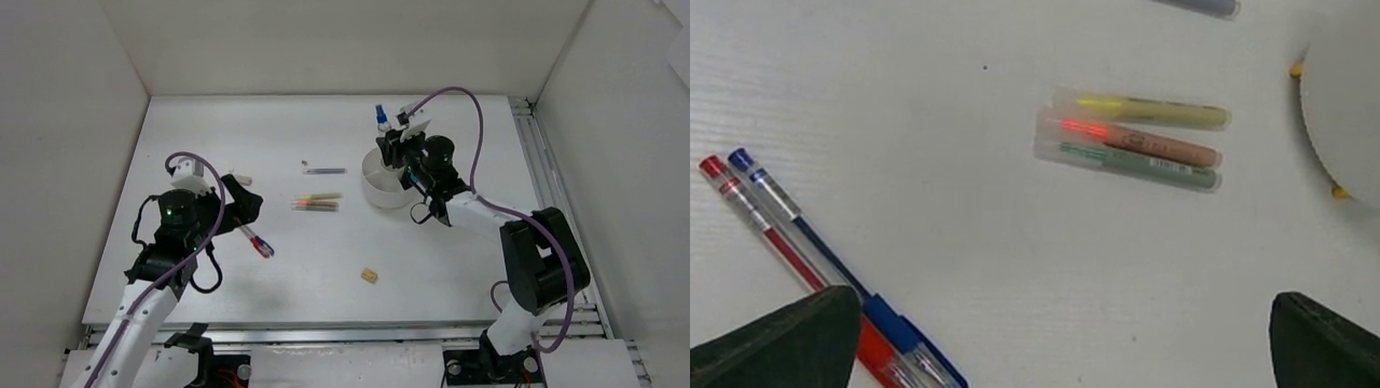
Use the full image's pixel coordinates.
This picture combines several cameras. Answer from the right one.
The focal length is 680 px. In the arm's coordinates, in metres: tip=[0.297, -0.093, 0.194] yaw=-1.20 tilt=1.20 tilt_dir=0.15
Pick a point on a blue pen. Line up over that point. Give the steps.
Blue pen: pixel (894, 326)
Where the gripper would land: (875, 350)
Gap right in the image ≈ 0.008 m
Gap up in the image ≈ 0.011 m
Image right, in the arm's axes = (cos(yaw), sin(yaw)) = (cos(-1.20), sin(-1.20)) = (0.362, -0.932)
Image up, in the arm's axes = (-sin(yaw), cos(yaw)) = (0.932, 0.362)
Move = gap right × image right + gap up × image up = 0.008 × (0.362, -0.932) + 0.011 × (0.932, 0.362) = (0.013, -0.003) m
Goal = tip + move = (0.297, -0.093) + (0.013, -0.003) = (0.310, -0.096) m
Distance to move = √(0.013² + (-0.003)²) = 0.013 m
Lined up before the move (within 0.02 m)? 0.013 < 0.02, so yes
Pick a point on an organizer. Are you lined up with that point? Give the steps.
Organizer: pixel (1372, 128)
Where the gripper would land: (875, 350)
Gap right in the image ≈ 0.259 m
Gap up in the image ≈ 0.135 m
Image right, in the arm's axes = (cos(yaw), sin(yaw)) = (cos(-1.20), sin(-1.20)) = (0.362, -0.932)
Image up, in the arm's axes = (-sin(yaw), cos(yaw)) = (0.932, 0.362)
Move = gap right × image right + gap up × image up = 0.259 × (0.362, -0.932) + 0.135 × (0.932, 0.362) = (0.220, -0.193) m
Goal = tip + move = (0.297, -0.093) + (0.220, -0.193) = (0.517, -0.286) m
Distance to move = √(0.220² + (-0.193)²) = 0.293 m
Lined up (within 0.02 m)? 0.293 ≥ 0.02, so no
